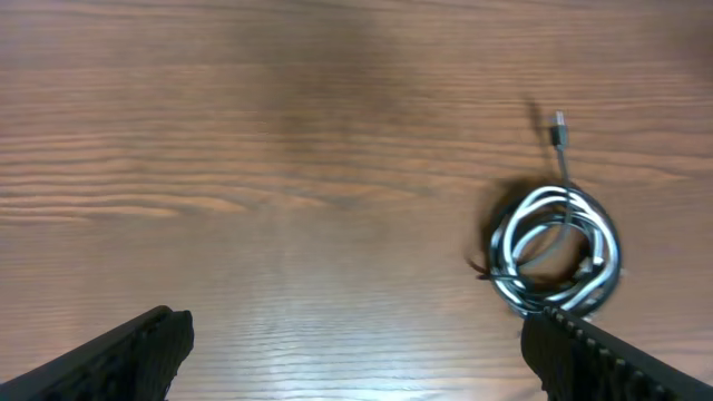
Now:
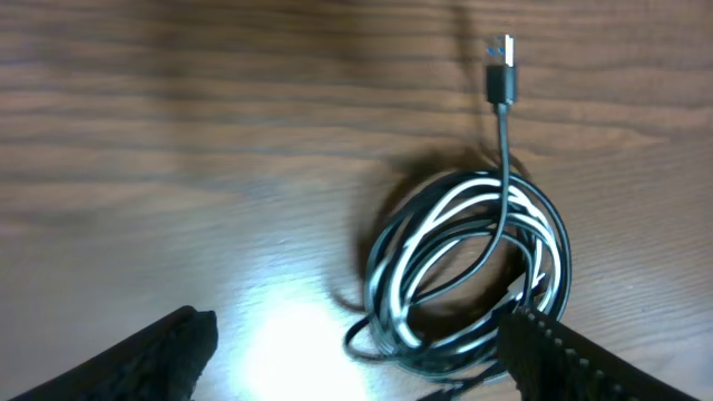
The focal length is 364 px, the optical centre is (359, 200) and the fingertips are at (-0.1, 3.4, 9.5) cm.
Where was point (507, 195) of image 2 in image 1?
[570, 198]
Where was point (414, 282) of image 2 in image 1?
[518, 247]
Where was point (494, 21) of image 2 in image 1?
[552, 109]
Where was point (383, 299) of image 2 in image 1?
[499, 251]
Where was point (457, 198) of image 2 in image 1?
[537, 197]
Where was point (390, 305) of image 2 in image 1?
[504, 253]
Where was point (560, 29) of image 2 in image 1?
[595, 112]
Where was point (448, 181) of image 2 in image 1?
[533, 189]
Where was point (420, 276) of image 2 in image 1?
[521, 246]
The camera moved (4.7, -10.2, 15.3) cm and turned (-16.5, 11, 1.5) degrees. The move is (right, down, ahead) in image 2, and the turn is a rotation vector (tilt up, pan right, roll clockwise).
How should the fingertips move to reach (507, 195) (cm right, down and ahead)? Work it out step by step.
Match in image 1: (570, 198)
Lens distortion: small
With the camera's turn undone = (570, 198) rotated by (16.5, -11, -1.5) degrees = (490, 90)
Shift in y = 90 - 195 = -105 px
Pixels from centre = 90 - 200 = -110 px
Depth = (focal length × move down - pixels from centre × move ahead) / shift = (364 × (-10.2) - (-110) × 15.3) / (-105) = (-3712.8 - (-1683)) / (-105) = -2029.8 / (-105) = 19.3 cm
Right of the camera = (x - centre x) × depth / focal length = (507 - 359) × 19.3 / 364 = 7.8 cm
Down from the camera = (y - centre y) × depth / focal length = (195 - 200) × 19.3 / 364 = -0.3 cm
Offset = (right, down, depth) - fingertips = (7.8, -0.3, 19.3) - (-0.1, 3.4, 9.5) = (7.9, -3.7, 9.8) cm
Between the fingers? no
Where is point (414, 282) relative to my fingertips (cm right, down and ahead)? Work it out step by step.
Match in image 1: (518, 247)
Lens distortion: small
With the camera's turn undone = (518, 247) rotated by (16.5, -11, -1.5) degrees = (440, 138)
Shift in y = 138 - 282 = -144 px
Pixels from centre = 138 - 200 = -62 px
Depth = (focal length × move down - pixels from centre × move ahead) / shift = (364 × (-10.2) - (-62) × 15.3) / (-144) = (-3712.8 - (-948.6)) / (-144) = -2764.2 / (-144) = 19.2 cm
Right of the camera = (x - centre x) × depth / focal length = (414 - 359) × 19.2 / 364 = 2.9 cm
Down from the camera = (y - centre y) × depth / focal length = (282 - 200) × 19.2 / 364 = 4.3 cm
Offset = (right, down, depth) - fingertips = (2.9, 4.3, 19.2) - (-0.1, 3.4, 9.5) = (3.0, 0.9, 9.7) cm
Between the fingers? no
